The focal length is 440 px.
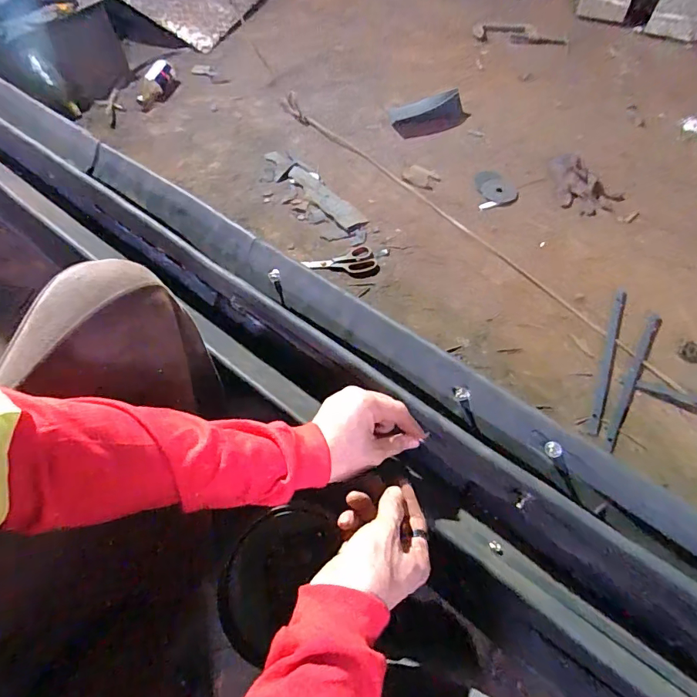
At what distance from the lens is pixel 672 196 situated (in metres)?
1.019

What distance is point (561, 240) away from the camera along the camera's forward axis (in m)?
0.982

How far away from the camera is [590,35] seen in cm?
138.5

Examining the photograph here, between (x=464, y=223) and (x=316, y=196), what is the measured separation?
0.371 m

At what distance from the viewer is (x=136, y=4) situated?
1468 mm

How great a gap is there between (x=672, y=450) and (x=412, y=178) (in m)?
0.799

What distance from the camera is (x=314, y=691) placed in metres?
0.264

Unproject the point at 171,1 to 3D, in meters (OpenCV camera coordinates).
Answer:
(-0.608, -1.196, 1.503)

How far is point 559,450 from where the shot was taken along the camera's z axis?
0.450 m

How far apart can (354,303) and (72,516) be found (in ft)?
1.162

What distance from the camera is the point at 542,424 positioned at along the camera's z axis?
459mm

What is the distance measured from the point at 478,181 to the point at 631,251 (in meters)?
0.380

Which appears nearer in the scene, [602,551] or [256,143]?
[602,551]

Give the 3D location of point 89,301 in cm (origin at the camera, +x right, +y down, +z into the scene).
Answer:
(-21.4, -3.9, 36.4)

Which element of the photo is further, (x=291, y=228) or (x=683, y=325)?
(x=291, y=228)

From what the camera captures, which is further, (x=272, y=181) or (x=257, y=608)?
(x=272, y=181)

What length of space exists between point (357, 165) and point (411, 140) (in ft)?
0.571

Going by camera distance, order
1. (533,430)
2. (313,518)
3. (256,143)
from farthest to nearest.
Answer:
(256,143) > (313,518) > (533,430)

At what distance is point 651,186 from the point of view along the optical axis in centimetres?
104.9

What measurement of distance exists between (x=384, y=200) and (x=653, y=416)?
0.724 metres

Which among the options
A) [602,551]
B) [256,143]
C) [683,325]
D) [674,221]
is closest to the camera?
[602,551]

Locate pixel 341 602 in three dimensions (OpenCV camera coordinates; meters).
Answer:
(-0.005, 0.169, 0.297)

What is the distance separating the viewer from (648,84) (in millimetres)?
1229
